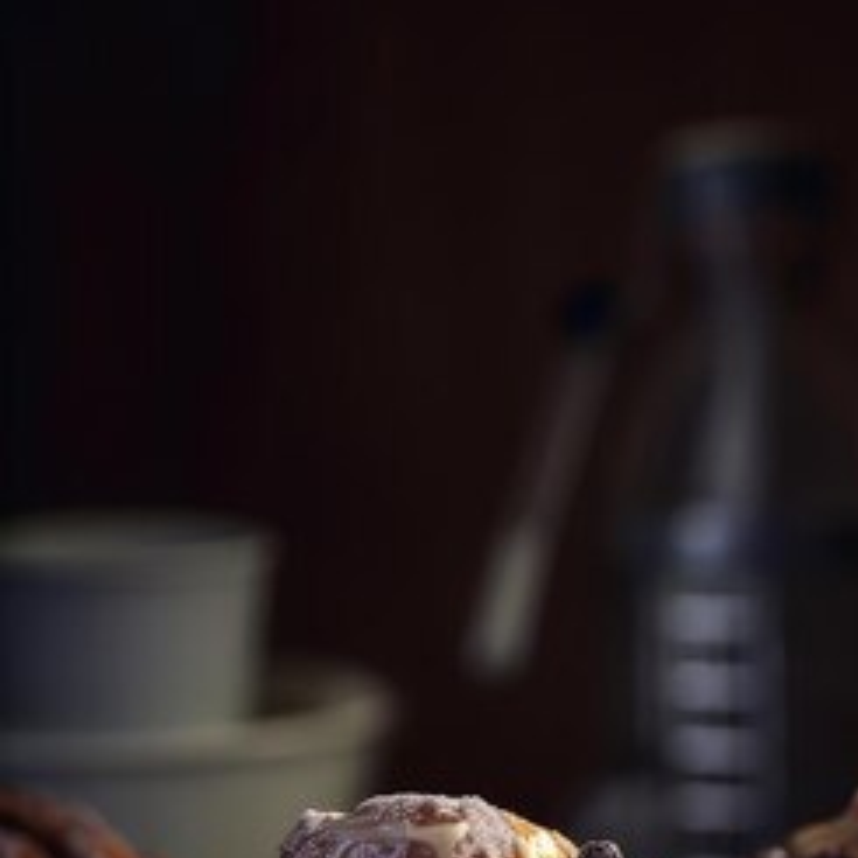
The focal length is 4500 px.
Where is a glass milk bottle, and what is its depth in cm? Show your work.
Pixel: (747, 527)
Endpoints: (726, 127), (761, 842)
Span in pixels = √((761 - 726)² + (842 - 127)²) = 716 px
Actual span ≈ 22.3 cm
Distance from the camera = focal length × actual span / span in pixels = 4500 × 22.3 / 716 = 140.2 cm
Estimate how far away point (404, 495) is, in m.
1.649
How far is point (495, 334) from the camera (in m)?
1.631
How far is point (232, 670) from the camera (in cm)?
128.2
